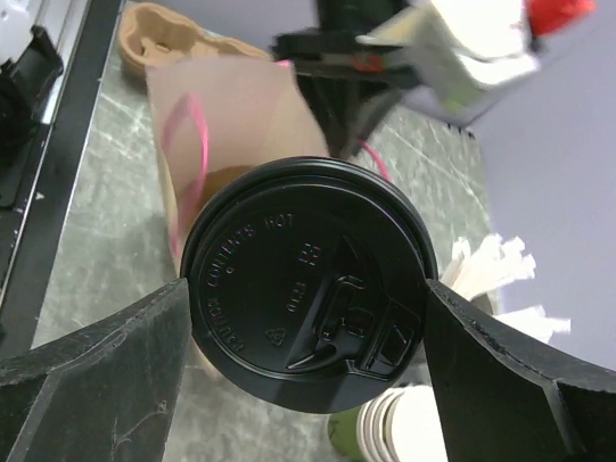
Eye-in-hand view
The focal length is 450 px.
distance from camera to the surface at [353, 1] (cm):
24.2
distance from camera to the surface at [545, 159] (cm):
77.2
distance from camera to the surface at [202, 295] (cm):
14.4
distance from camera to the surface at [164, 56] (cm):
63.3
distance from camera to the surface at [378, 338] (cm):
14.2
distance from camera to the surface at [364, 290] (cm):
14.0
